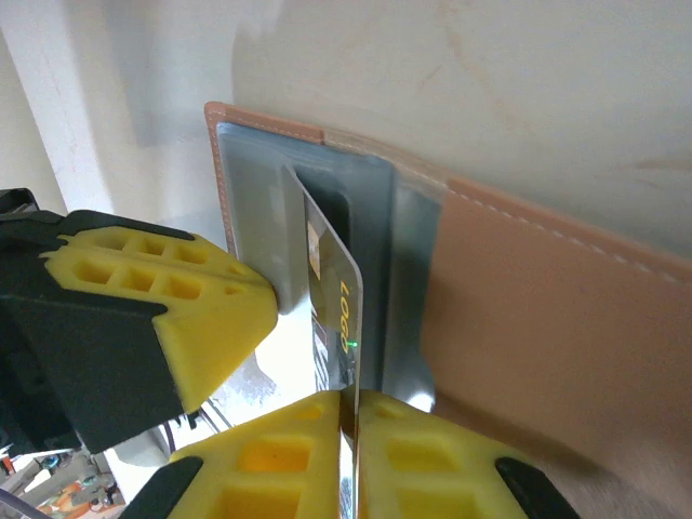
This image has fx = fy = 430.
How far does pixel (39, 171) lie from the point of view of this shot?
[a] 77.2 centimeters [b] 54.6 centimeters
b
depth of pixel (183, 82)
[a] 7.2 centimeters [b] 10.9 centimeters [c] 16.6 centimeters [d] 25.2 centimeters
c
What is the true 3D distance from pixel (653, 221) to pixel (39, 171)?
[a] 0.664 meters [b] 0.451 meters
a
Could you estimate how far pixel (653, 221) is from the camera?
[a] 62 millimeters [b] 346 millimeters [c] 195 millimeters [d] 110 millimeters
a
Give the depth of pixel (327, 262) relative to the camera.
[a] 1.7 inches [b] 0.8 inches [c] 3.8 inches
c
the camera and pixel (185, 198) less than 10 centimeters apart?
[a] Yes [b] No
b
